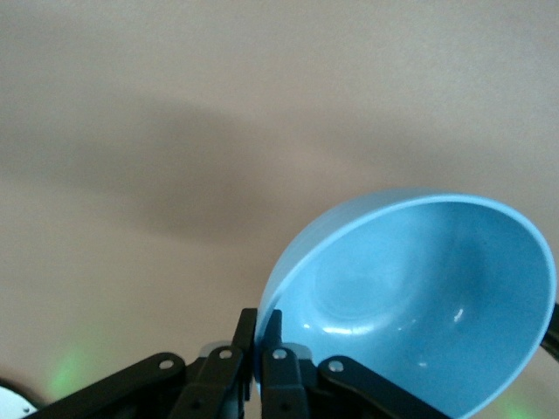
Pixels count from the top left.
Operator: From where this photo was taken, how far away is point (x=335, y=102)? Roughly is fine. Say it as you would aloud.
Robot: thirty-two centimetres
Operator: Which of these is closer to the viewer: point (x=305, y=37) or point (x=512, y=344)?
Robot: point (x=512, y=344)
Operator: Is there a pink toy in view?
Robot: no
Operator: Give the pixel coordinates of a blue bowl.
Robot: (x=419, y=298)
